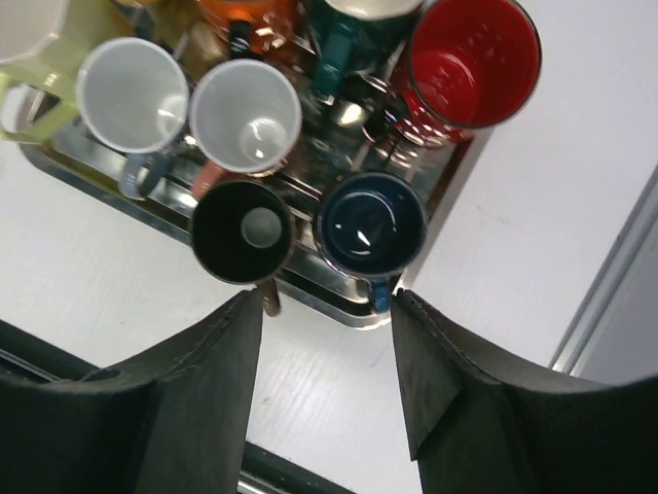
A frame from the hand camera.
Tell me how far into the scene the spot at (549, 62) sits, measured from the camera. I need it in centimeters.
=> The camera is 33.7 centimeters from the spot at (549, 62).
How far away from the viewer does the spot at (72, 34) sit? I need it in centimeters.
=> 22.5 centimeters.
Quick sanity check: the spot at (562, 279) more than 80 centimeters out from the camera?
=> no
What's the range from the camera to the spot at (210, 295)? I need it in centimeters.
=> I'd estimate 33.8 centimeters.
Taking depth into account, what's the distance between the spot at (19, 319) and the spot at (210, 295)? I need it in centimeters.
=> About 16.3 centimeters apart.
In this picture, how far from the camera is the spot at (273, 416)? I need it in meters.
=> It's 0.346 meters away.
